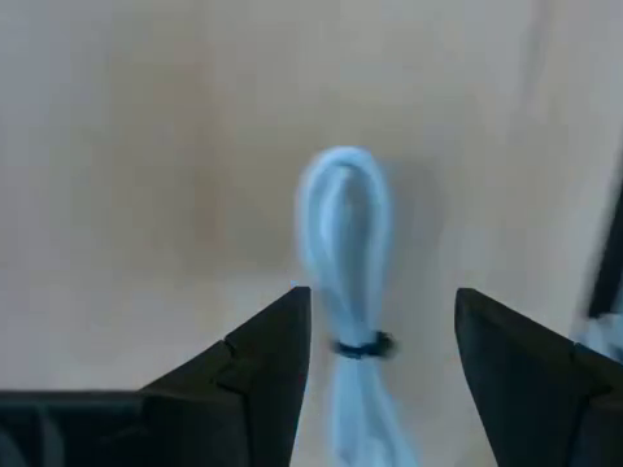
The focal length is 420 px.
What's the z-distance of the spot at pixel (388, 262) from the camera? 136 millimetres
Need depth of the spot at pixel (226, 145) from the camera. 109 millimetres
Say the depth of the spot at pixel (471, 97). 125 millimetres
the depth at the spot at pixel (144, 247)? 111 millimetres
